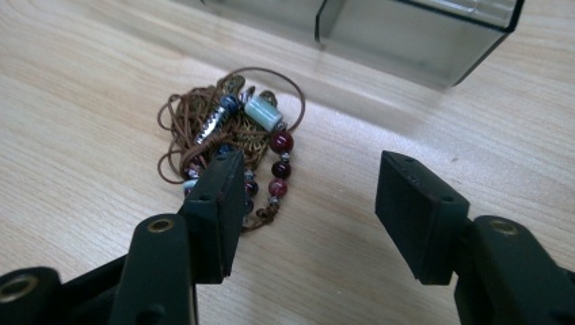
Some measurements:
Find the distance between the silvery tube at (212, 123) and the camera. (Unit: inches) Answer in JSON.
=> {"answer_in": 4.8}
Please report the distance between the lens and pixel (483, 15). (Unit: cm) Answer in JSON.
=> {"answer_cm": 8.8}
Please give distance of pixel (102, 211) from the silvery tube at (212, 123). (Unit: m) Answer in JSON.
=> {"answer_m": 0.064}
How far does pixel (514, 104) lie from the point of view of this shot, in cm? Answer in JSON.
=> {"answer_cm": 12.7}
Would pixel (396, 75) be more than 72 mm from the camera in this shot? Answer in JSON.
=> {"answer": true}
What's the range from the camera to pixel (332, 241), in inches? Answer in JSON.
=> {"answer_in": 4.6}
